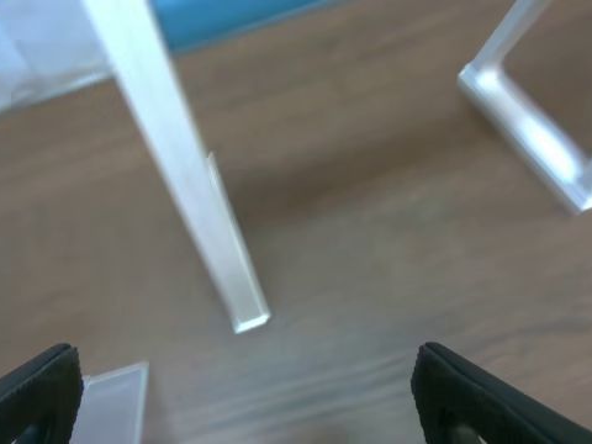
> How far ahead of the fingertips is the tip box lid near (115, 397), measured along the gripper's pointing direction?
13.3 centimetres
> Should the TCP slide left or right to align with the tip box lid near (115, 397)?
left
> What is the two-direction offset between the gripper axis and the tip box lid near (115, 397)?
10.2 centimetres to the left, 18.8 centimetres down
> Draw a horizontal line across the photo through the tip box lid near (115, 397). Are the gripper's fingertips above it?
yes
